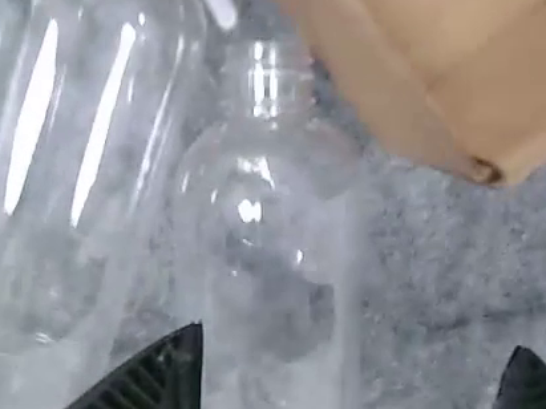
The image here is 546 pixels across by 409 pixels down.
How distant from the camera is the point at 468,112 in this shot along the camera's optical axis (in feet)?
0.414

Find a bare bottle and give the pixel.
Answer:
(267, 331)

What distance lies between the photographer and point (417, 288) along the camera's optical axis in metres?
0.163

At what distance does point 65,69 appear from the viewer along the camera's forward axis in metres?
0.140

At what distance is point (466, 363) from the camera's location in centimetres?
16.9

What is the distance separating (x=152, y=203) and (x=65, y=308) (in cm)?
3.5

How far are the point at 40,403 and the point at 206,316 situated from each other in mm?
49

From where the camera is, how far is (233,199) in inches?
5.87

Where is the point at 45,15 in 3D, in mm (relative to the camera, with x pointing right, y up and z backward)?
(-50, 42, -137)

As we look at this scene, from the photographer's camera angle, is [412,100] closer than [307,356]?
Yes

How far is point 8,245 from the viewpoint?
0.145 metres

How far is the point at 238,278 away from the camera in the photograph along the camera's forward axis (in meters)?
0.154

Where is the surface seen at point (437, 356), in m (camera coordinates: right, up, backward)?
(0.047, -0.043, -0.167)

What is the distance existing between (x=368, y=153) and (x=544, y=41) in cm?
4.5

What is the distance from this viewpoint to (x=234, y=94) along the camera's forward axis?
0.478 ft

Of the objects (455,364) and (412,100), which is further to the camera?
(455,364)

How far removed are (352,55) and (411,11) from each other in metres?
0.032

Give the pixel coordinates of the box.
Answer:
(466, 51)
